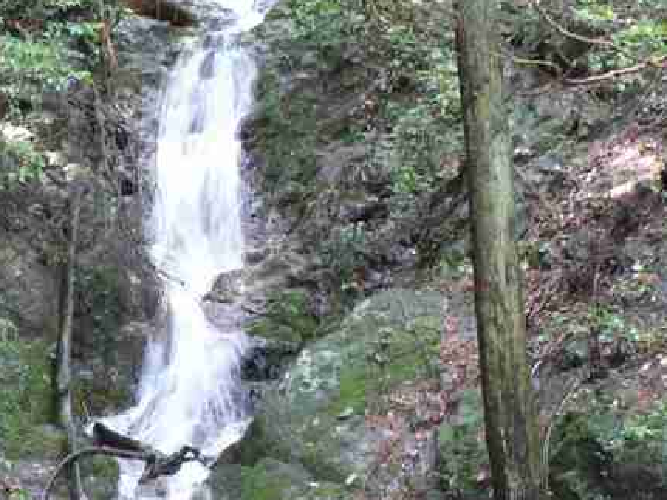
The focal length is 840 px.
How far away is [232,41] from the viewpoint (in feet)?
47.2

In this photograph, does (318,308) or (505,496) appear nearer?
(505,496)

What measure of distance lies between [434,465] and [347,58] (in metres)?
7.19

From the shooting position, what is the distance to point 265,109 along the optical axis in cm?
1301

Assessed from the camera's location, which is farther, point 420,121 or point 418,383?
point 420,121

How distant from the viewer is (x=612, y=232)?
7592 millimetres

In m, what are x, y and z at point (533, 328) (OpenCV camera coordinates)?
(1.66, 0.66, 7.17)

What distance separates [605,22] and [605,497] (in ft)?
15.6

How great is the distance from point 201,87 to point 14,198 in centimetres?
484

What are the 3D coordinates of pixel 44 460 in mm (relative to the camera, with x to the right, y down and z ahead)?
(-2785, 2026, 7841)

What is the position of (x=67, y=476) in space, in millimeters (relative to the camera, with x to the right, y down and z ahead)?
(-2483, 2108, 7611)

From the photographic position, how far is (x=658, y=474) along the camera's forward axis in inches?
201

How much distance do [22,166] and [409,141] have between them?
4387 mm

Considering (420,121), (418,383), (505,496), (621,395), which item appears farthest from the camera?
(420,121)

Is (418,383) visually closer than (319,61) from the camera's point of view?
Yes

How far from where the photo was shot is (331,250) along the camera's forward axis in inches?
413

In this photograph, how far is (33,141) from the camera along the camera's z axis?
381 inches

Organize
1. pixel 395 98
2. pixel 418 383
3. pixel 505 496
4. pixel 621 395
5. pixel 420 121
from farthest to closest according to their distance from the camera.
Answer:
pixel 395 98 → pixel 420 121 → pixel 418 383 → pixel 621 395 → pixel 505 496

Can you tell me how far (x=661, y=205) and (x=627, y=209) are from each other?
1.00 ft

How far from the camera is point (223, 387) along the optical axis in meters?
9.67

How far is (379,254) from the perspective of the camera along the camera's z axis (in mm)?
10248

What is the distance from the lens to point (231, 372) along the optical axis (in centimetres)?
985

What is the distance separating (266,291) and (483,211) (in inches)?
258
